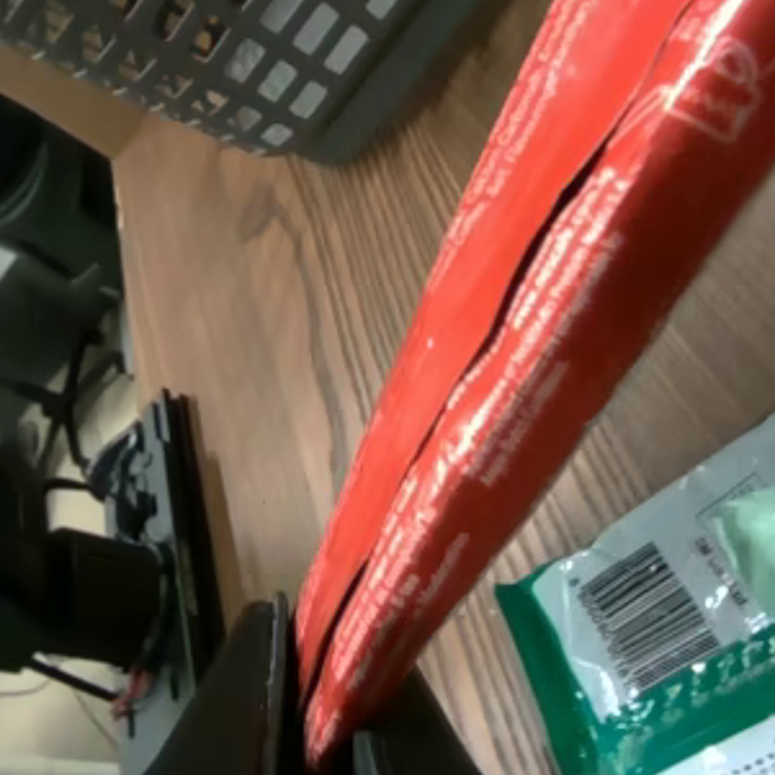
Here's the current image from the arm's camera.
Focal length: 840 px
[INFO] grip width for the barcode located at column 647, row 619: 0.029 meters
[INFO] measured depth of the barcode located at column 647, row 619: 0.251 meters
